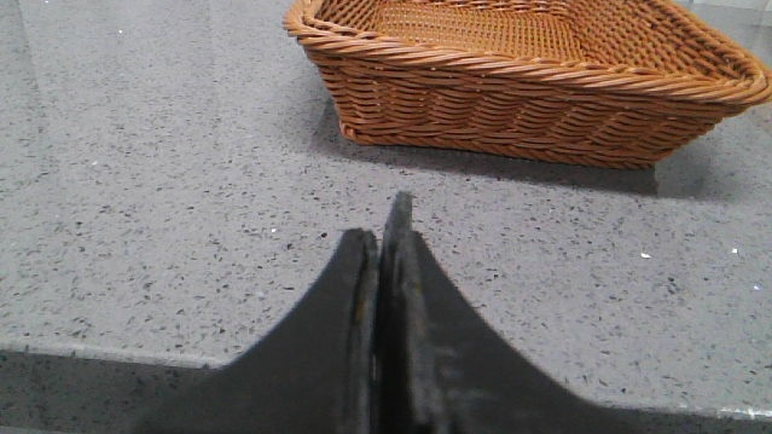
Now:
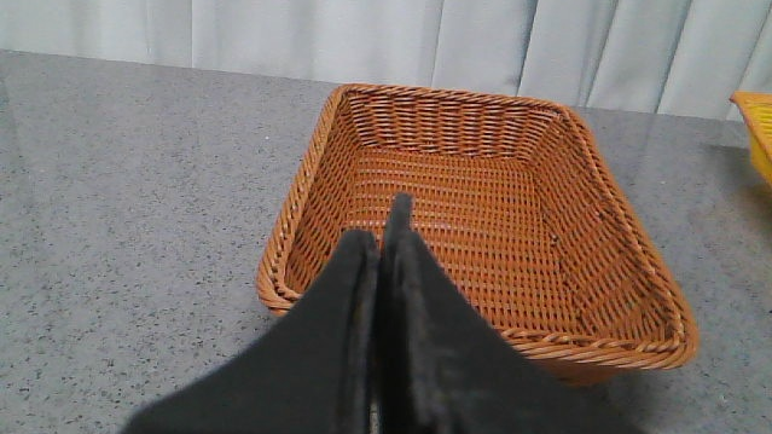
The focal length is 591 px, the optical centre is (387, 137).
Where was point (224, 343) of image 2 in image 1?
[245, 123]
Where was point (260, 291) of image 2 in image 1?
[288, 26]
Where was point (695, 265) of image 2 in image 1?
hidden
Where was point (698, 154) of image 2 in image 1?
[741, 29]
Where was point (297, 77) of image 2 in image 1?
out of view
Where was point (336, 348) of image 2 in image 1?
on the gripper
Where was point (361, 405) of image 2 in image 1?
on the gripper
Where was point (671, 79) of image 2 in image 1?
out of view
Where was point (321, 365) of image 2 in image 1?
on the gripper
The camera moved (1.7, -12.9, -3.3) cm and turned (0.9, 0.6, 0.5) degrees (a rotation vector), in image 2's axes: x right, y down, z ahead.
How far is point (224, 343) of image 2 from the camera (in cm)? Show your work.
Match in image 1: (245, 123)
Lens distortion: small
Without the rotation = (245, 123) rotated by (-0.9, -0.6, -0.5) degrees = (238, 134)
Shift in y = 134 − 343 = -209 px
Pixels from centre = 134 − 137 = -3 px
Depth = (focal length × move down − pixels from centre × move ahead) / shift = (591 × (-12.9) − (-3) × (-3.3)) / (-209) = (-7623.9 − 9.9) / (-209) = -7633.8 / (-209) = 36.5 cm
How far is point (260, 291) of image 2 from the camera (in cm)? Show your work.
Match in image 1: (288, 26)
Lens distortion: small
Without the rotation = (288, 26) rotated by (-0.9, -0.6, -0.5) degrees = (281, 36)
Shift in y = 36 − 291 = -255 px
Pixels from centre = 36 − 137 = -101 px
Depth = (focal length × move down − pixels from centre × move ahead) / shift = (591 × (-12.9) − (-101) × (-3.3)) / (-255) = (-7623.9 − 333.3) / (-255) = -7957.2 / (-255) = 31.2 cm
